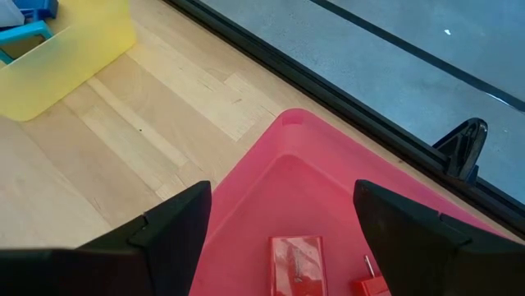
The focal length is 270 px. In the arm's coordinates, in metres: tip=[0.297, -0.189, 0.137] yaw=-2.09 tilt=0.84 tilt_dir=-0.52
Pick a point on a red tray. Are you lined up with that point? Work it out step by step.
Red tray: at (283, 194)
Going straight down, the gripper lands at: (273, 239)
Offset right in the image ≈ 0.011 m
Offset up in the image ≈ 0.047 m
Image right, in the arm's axes = (cos(yaw), sin(yaw)) = (cos(-2.09), sin(-2.09)) = (-0.496, -0.868)
Image up, in the arm's axes = (-sin(yaw), cos(yaw)) = (0.868, -0.496)
Move = offset right * image right + offset up * image up = 0.011 * (-0.496, -0.868) + 0.047 * (0.868, -0.496) = (0.035, -0.033) m
New position = tip + move = (0.297, -0.189) + (0.035, -0.033) = (0.332, -0.222) m
Distance to move = sqrt(0.035^2 + (-0.033)^2) = 0.048 m
Lined up (within 0.02 m)? 0.048 >= 0.02, so no
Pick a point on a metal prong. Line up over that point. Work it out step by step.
Metal prong: at (367, 260)
Going straight down, the gripper lands at: (273, 239)
Offset right in the image ≈ 0.085 m
Offset up in the image ≈ -0.014 m
Image right, in the arm's axes = (cos(yaw), sin(yaw)) = (cos(-2.09), sin(-2.09)) = (-0.496, -0.868)
Image up, in the arm's axes = (-sin(yaw), cos(yaw)) = (0.868, -0.496)
Move = offset right * image right + offset up * image up = 0.085 * (-0.496, -0.868) + (-0.014) * (0.868, -0.496) = (-0.054, -0.067) m
New position = tip + move = (0.297, -0.189) + (-0.054, -0.067) = (0.243, -0.256) m
Distance to move = sqrt((-0.054)^2 + (-0.067)^2) = 0.086 m
Lined up already (within 0.02 m)? 0.086 >= 0.02, so no
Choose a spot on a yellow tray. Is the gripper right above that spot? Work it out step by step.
Yellow tray: at (41, 77)
Going straight down, the gripper lands at: (273, 239)
Offset right in the image ≈ -0.236 m
Offset up in the image ≈ 0.152 m
Image right, in the arm's axes = (cos(yaw), sin(yaw)) = (cos(-2.09), sin(-2.09)) = (-0.496, -0.868)
Image up, in the arm's axes = (-sin(yaw), cos(yaw)) = (0.868, -0.496)
Move = offset right * image right + offset up * image up = -0.236 * (-0.496, -0.868) + 0.152 * (0.868, -0.496) = (0.249, 0.129) m
New position = tip + move = (0.297, -0.189) + (0.249, 0.129) = (0.546, -0.060) m
Distance to move = sqrt(0.249^2 + 0.129^2) = 0.280 m
Lined up (within 0.02 m)? 0.280 >= 0.02, so no
